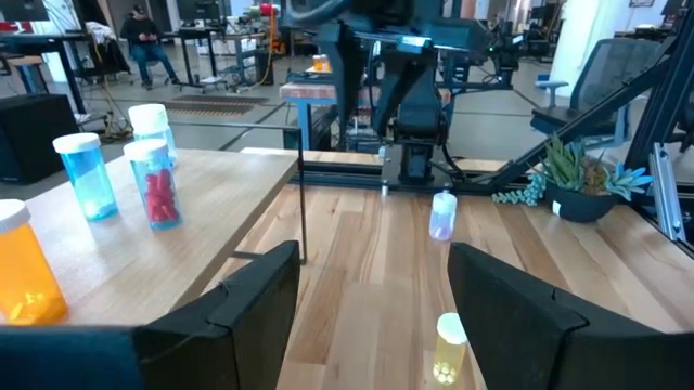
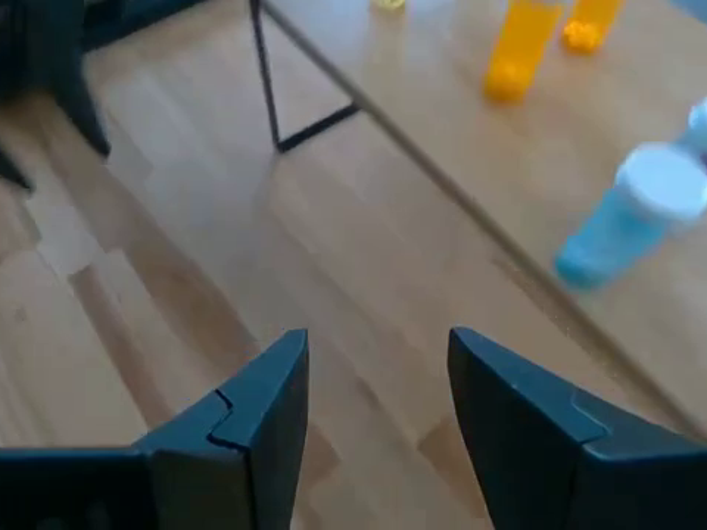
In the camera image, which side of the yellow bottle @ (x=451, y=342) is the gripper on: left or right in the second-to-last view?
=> left
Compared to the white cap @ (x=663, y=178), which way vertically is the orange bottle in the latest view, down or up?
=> up
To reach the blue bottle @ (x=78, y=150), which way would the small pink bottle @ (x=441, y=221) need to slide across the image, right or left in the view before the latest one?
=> left
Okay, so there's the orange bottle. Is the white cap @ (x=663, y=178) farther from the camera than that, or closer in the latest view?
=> closer
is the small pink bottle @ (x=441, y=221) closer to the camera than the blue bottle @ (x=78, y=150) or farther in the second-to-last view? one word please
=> farther
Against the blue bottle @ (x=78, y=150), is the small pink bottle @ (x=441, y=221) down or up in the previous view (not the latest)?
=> down
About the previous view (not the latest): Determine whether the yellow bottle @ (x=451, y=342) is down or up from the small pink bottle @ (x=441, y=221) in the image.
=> down
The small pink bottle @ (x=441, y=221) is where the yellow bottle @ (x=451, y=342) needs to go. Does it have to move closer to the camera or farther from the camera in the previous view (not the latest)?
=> farther
